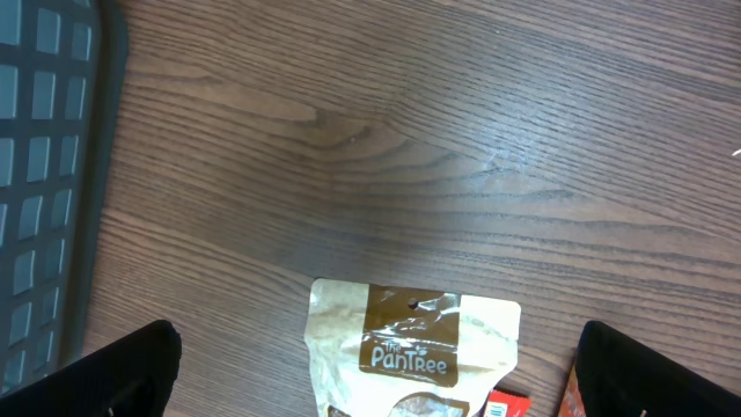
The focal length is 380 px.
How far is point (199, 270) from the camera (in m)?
0.300
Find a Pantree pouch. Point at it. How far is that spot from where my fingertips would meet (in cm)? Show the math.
Where the fingertips would meet: at (368, 342), depth ≈ 9.5 cm
Pantree pouch: at (412, 348), depth ≈ 27.1 cm
Forward = object depth − fingertip depth = 27.1 − 9.5 = 17.6 cm
Right of the fingertips ≈ 3.0 cm
Down from the fingertips ≈ 6.6 cm
Straight-line distance = √(forward² + right² + down²) = √(17.6² + 3.0² + 6.6²) = 19.0 cm
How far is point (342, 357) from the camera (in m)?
0.273
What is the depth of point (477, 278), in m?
0.278
